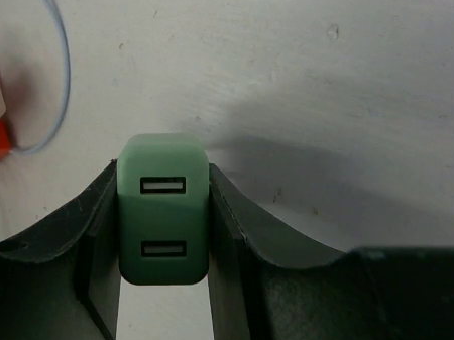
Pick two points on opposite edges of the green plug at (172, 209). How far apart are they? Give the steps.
True size: about 2.5 cm
Opposite edges: (118, 209), (207, 209)
Size in pixels = 207 - 118 = 89 px
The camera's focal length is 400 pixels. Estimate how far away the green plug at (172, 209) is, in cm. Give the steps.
Distance = focal length * true size / size in pixels = 400 * 2.5 / 89 = 11.2 cm
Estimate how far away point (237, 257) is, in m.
0.08
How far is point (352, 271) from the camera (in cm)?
3.8
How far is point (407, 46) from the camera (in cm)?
12.1
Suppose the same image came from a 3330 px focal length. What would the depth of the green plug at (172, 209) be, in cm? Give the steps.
Distance = focal length * true size / size in pixels = 3330 * 2.5 / 89 = 93.5 cm
